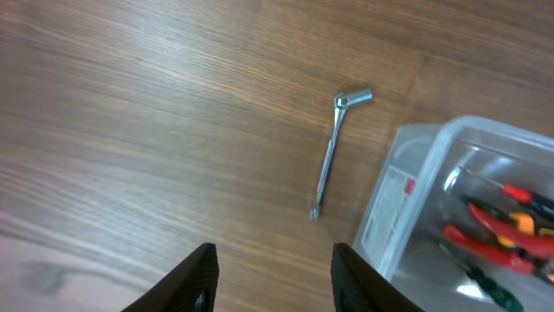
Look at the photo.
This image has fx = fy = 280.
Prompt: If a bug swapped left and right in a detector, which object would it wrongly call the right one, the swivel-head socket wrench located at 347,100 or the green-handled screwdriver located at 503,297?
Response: The swivel-head socket wrench

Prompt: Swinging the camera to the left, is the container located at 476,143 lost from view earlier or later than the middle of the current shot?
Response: Earlier

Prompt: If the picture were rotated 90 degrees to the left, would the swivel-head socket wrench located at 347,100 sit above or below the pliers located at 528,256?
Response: Below

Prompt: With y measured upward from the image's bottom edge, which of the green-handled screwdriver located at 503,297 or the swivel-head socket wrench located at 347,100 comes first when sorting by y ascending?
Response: The green-handled screwdriver

